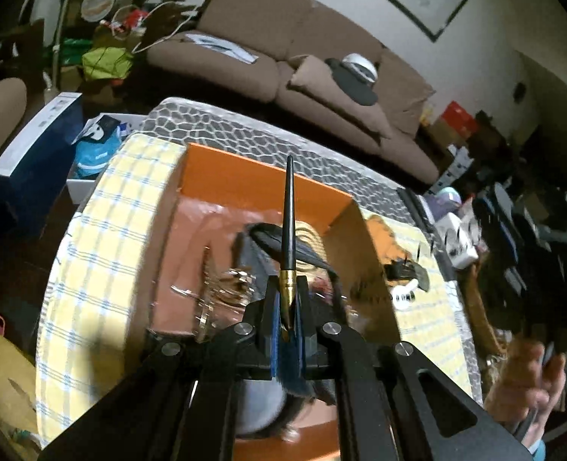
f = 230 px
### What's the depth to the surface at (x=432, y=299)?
44.5 centimetres.

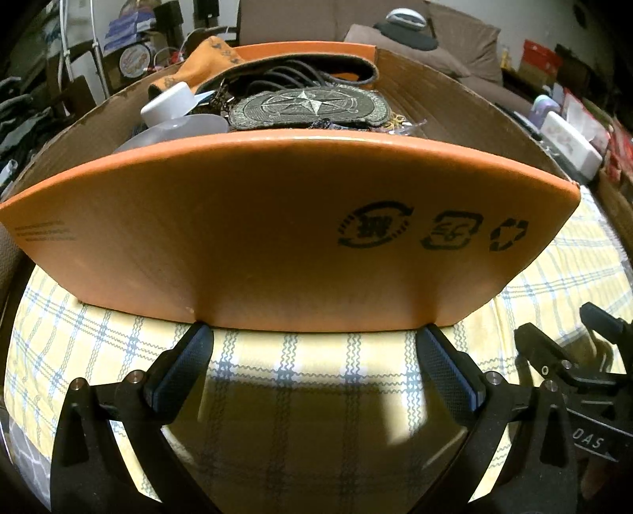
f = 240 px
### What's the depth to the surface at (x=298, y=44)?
21.2 centimetres.

